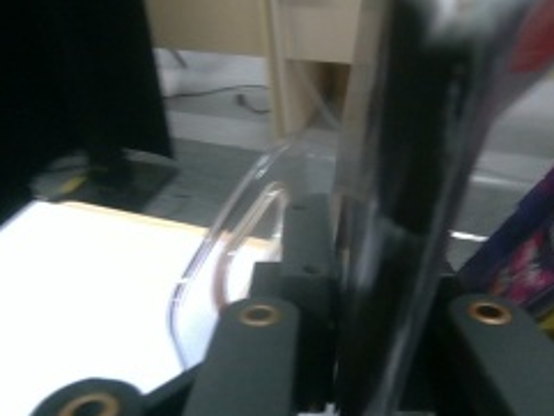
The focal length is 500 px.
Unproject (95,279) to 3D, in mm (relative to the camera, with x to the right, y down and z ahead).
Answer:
(-146, 58, 412)

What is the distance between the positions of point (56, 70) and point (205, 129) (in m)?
0.637

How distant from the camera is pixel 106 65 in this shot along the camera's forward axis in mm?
1395

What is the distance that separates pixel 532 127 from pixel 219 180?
1.141 metres

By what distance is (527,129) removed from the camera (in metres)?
1.755

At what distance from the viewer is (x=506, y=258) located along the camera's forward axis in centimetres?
24.2

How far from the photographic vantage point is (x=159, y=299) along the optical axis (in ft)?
1.269

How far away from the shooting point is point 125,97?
57.39 inches

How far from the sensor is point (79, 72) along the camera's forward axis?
4.538 ft

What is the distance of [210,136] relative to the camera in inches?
74.02

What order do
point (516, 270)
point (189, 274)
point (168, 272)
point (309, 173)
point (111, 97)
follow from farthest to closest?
point (111, 97)
point (168, 272)
point (309, 173)
point (516, 270)
point (189, 274)

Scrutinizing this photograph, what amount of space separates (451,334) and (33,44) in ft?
5.048

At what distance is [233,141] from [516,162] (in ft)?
3.207

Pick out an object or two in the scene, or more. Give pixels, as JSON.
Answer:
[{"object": "thin dark book", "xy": [412, 155]}]

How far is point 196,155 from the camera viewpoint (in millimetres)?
1790

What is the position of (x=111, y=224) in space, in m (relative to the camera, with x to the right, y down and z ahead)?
(-0.152, 0.015, 0.467)

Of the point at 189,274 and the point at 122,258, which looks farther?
the point at 122,258
